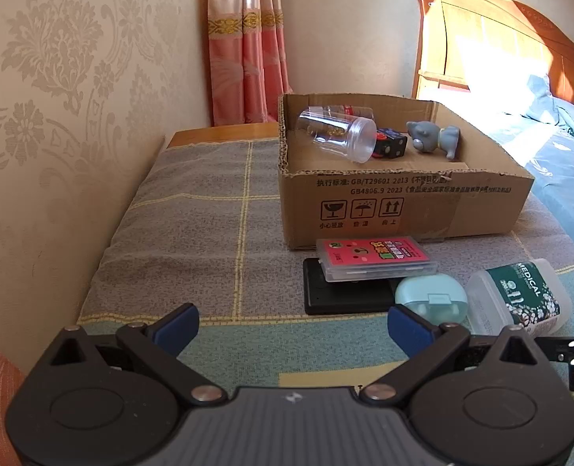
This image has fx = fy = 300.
Question: Depth reading at the spot at pixel <478, 186>? Tell me briefly.
Answer: Approximately 8.5 inches.

Question: Tell me which of the spot at pixel <111, 124> and the spot at pixel <373, 232> is more distant from the lens. Answer in a sentence.
Answer: I'd go with the spot at pixel <111, 124>.

Question: How far away from the viewer does the spot at pixel <227, 278> sit? Tell me briefly.
Answer: Depth: 9.4 inches.

Question: Is it the case that the spot at pixel <62, 342> lies farther from the camera than the spot at pixel <418, 189>? Reply YES or NO.
Answer: NO

Question: Say the depth of the spot at pixel <51, 281>. Tell me briefly.
Answer: Looks like 7.1 inches.

